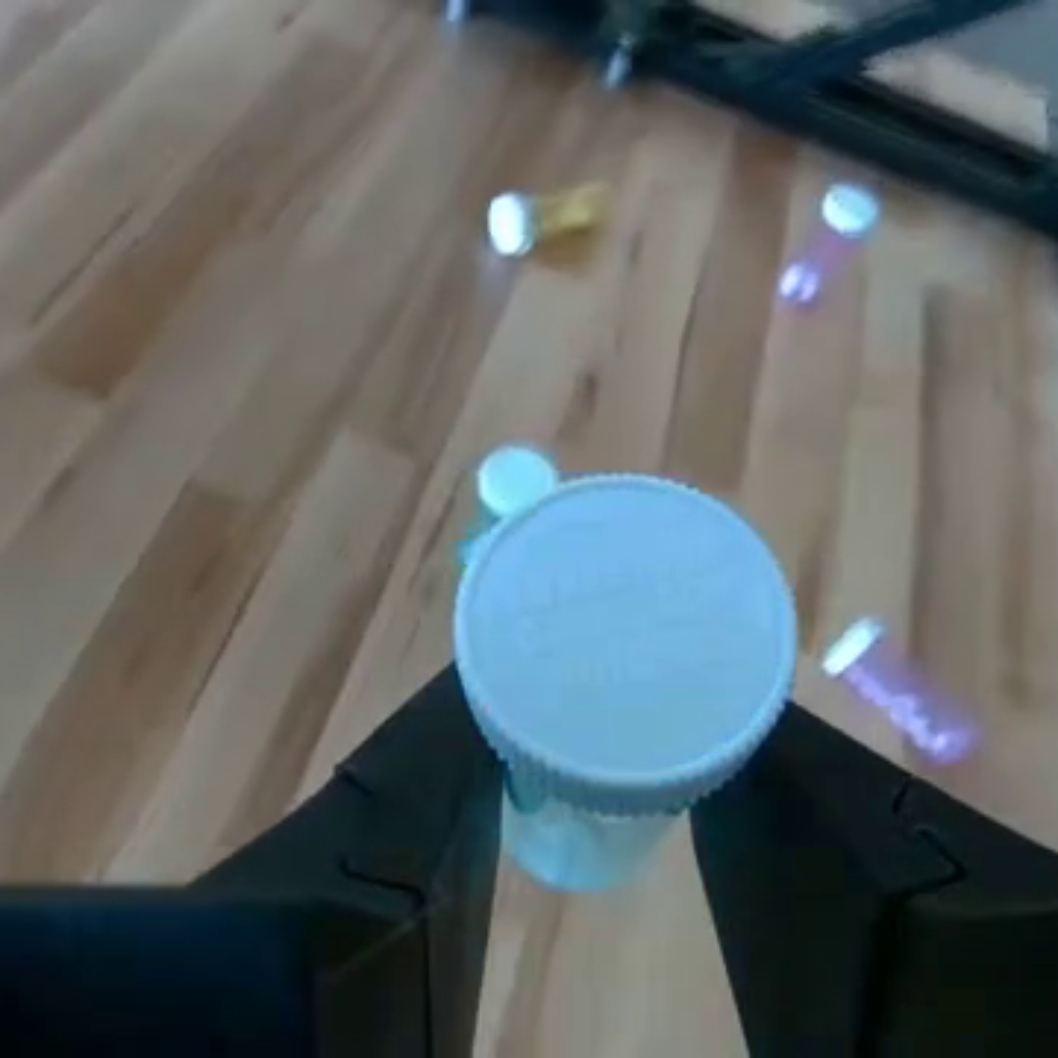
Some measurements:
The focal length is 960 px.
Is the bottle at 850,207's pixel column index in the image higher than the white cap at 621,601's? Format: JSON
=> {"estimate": "yes"}
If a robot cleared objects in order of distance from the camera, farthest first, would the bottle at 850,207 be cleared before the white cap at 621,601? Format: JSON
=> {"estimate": "yes"}
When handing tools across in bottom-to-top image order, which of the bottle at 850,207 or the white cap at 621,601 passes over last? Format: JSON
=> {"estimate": "the bottle"}
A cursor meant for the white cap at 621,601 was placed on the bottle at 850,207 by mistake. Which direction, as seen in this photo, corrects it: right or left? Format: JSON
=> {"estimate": "left"}
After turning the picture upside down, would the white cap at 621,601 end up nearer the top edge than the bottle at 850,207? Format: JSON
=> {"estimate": "yes"}
